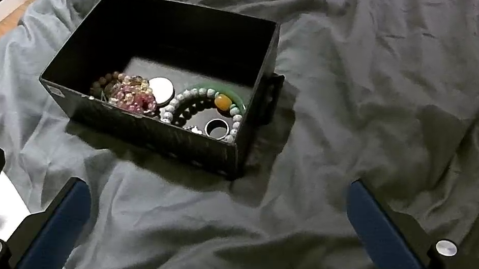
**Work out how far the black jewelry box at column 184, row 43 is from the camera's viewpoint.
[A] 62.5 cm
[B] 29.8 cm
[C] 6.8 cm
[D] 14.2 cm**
[B] 29.8 cm

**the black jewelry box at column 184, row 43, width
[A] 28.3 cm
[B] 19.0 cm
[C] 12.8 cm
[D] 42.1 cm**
[C] 12.8 cm

